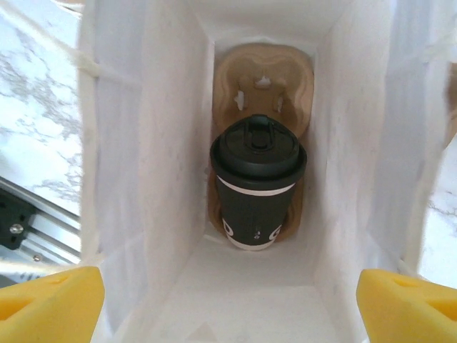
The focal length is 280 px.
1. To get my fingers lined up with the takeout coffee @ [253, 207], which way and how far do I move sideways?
right by 20 millimeters
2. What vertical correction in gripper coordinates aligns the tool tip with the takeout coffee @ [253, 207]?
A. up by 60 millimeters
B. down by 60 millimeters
B
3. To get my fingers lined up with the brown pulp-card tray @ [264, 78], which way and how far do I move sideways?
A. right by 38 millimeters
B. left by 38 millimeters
A
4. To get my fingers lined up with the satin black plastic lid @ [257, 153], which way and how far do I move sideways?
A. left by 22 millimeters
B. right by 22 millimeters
B
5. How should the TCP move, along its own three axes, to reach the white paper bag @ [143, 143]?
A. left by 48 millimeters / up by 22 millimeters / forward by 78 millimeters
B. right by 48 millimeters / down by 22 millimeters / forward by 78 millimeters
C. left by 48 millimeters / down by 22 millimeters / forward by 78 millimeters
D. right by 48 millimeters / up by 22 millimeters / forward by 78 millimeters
A
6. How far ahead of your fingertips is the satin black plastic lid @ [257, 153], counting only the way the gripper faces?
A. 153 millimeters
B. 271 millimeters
A
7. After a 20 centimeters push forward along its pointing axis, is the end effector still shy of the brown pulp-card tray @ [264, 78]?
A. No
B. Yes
B
